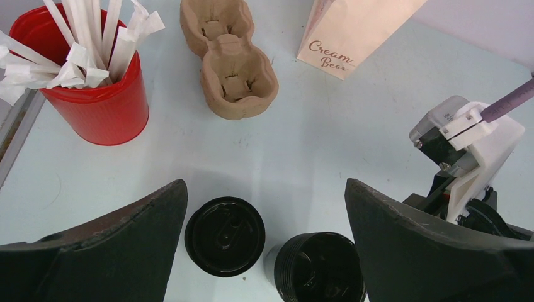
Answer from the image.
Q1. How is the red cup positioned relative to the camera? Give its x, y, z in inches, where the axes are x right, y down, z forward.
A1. (-7.0, -1.7, 11.6)

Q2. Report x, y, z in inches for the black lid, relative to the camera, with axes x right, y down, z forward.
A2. (-2.1, 3.7, 12.9)

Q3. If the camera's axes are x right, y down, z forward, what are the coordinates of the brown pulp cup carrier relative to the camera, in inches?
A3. (-1.9, -4.7, 17.5)

